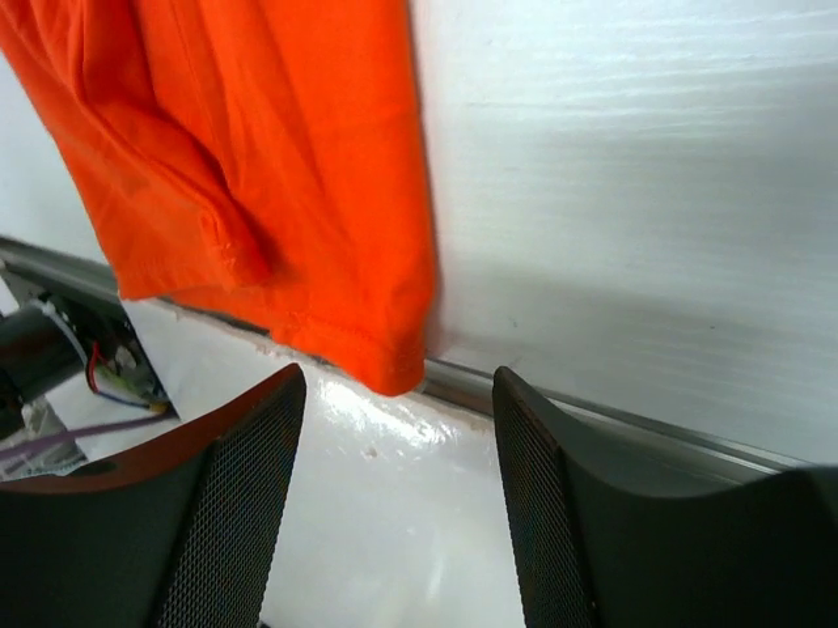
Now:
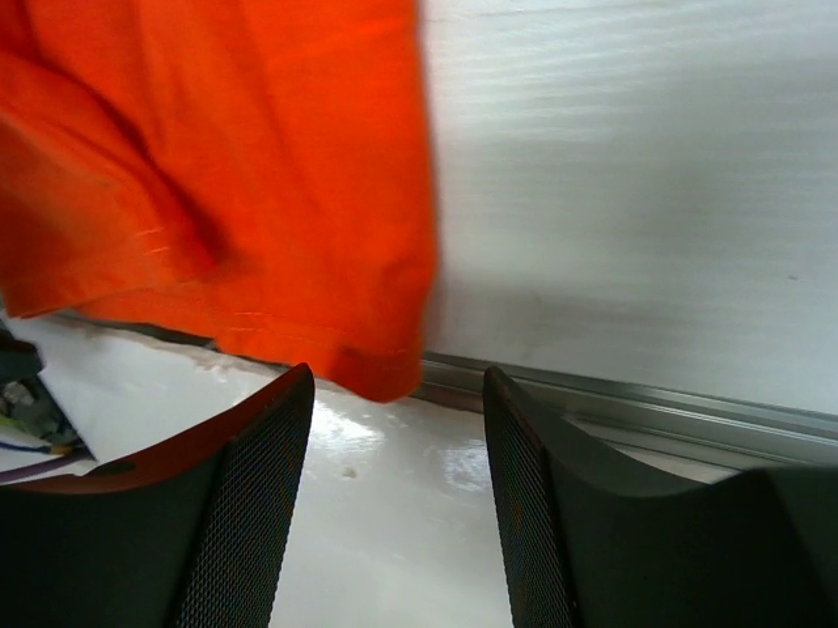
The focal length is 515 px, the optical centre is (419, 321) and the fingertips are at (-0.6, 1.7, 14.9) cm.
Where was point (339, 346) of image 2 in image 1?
[360, 346]
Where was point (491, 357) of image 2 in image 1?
[484, 367]
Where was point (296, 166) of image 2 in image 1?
[331, 205]
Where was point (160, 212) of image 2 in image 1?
[230, 233]
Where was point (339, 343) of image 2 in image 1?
[360, 344]
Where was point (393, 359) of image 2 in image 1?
[400, 361]
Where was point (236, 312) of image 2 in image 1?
[286, 311]
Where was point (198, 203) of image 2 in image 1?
[260, 226]
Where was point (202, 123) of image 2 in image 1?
[264, 167]
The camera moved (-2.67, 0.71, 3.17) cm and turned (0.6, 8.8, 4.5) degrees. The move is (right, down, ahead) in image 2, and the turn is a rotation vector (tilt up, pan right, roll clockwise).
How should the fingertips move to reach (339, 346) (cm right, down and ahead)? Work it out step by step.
Same point in image 1: (360, 346)
Lens distortion: small
Without the rotation = (360, 346) rotated by (-0.6, -8.8, -4.5) degrees = (280, 360)
Shift in x = 280 - 339 = -59 px
Pixels from centre = 280 - 419 = -139 px
Depth = (focal length * move right - pixels from centre * move ahead) / shift = (515 * (-2.67) - (-139) * 3.17) / (-59) = (-1375.05 - (-440.63)) / (-59) = -934.42 / (-59) = 15.8 cm
Right of the camera = (x - centre x) * depth / focal length = (339 - 419) * 15.8 / 515 = -2.5 cm
Down from the camera = (y - centre y) * depth / focal length = (346 - 321) * 15.8 / 515 = 0.8 cm
Offset = (right, down, depth) - fingertips = (-2.5, 0.8, 15.8) - (-0.6, 1.7, 14.9) = (-1.9, -0.9, 0.9) cm
Is that point where the fingertips would close? maybe
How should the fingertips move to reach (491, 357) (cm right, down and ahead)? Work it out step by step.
Same point in image 1: (484, 367)
Lens distortion: small
Without the rotation = (484, 367) rotated by (-0.6, -8.8, -4.5) degrees = (408, 370)
Shift in x = 408 - 491 = -83 px
Pixels from centre = 408 - 419 = -11 px
Depth = (focal length * move right - pixels from centre * move ahead) / shift = (515 * (-2.67) - (-11) * 3.17) / (-83) = (-1375.05 - (-34.87)) / (-83) = -1340.18 / (-83) = 16.1 cm
Right of the camera = (x - centre x) * depth / focal length = (491 - 419) * 16.1 / 515 = 2.3 cm
Down from the camera = (y - centre y) * depth / focal length = (357 - 321) * 16.1 / 515 = 1.1 cm
Offset = (right, down, depth) - fingertips = (2.3, 1.1, 16.1) - (-0.6, 1.7, 14.9) = (2.9, -0.6, 1.2) cm
Is that point where the fingertips would close? maybe
